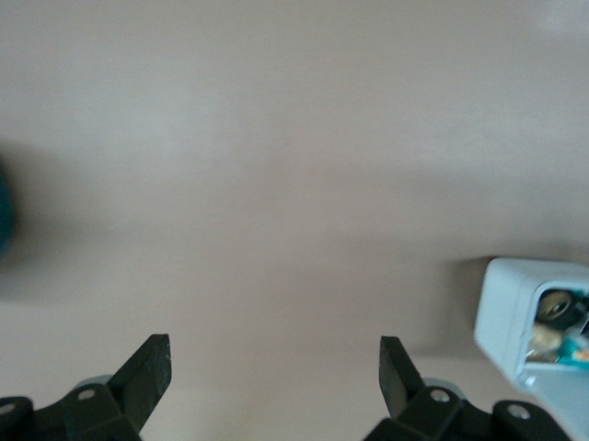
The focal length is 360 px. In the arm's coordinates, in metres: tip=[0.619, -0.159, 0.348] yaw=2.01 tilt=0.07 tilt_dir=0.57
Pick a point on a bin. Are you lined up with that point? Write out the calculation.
Bin: at (514, 308)
Where the gripper would land: (288, 228)
Offset right in the picture ≈ 0.287 m
Offset up in the picture ≈ -0.096 m
Picture right, in the arm's axes = (cos(yaw), sin(yaw)) = (cos(2.01), sin(2.01)) = (-0.425, 0.905)
Picture up, in the arm's axes = (-sin(yaw), cos(yaw)) = (-0.905, -0.425)
Move = offset right * picture right + offset up * picture up = 0.287 * (-0.425, 0.905) + (-0.096) * (-0.905, -0.425) = (-0.035, 0.301) m
Goal = tip + move = (0.619, -0.159) + (-0.035, 0.301) = (0.584, 0.142) m
Distance to move = sqrt((-0.035)^2 + 0.301^2) = 0.303 m
Lined up (within 0.02 m)? 0.303 >= 0.02, so no
